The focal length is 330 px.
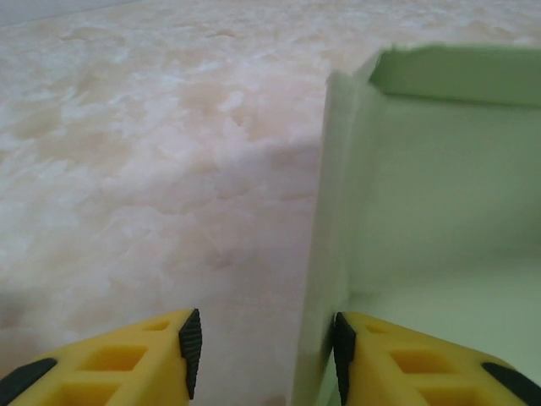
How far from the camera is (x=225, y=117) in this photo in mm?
242

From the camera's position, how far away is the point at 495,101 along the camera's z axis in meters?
0.153

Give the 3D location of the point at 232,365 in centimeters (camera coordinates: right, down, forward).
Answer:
(-1.4, 7.0, 14.4)

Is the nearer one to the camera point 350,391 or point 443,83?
point 350,391

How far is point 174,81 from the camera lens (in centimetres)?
27.6

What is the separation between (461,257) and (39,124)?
0.301 metres

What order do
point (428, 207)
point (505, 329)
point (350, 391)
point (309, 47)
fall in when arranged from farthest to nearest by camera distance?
point (309, 47) → point (428, 207) → point (505, 329) → point (350, 391)

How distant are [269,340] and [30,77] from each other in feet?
1.053

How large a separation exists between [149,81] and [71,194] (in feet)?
0.400

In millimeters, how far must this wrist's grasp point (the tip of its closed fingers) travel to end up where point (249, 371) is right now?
61

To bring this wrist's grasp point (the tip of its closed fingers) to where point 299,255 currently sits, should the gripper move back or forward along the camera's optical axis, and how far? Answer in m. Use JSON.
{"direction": "forward", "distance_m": 0.078}

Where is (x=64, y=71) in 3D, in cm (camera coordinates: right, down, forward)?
(-18.5, -12.4, 30.3)

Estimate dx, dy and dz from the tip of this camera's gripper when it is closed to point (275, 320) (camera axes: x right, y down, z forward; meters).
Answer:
(0.004, 0.019, 0.060)

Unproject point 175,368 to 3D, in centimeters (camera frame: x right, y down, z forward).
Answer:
(-2.0, 3.7, 7.5)

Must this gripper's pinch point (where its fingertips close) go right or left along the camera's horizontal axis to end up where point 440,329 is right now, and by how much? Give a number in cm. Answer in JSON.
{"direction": "right", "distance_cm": 7.0}

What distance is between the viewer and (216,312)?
15.8 centimetres

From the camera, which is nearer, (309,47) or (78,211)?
(78,211)

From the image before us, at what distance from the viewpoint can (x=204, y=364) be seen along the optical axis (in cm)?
14.5

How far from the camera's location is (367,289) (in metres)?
0.148

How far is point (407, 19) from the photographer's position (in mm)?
299

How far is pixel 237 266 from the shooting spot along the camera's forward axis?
0.172 m

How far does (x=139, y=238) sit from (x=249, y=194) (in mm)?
68

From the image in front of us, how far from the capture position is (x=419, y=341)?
2.86 inches

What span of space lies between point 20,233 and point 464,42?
0.352m

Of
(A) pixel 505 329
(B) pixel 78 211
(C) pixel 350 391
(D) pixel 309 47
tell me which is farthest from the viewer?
(D) pixel 309 47
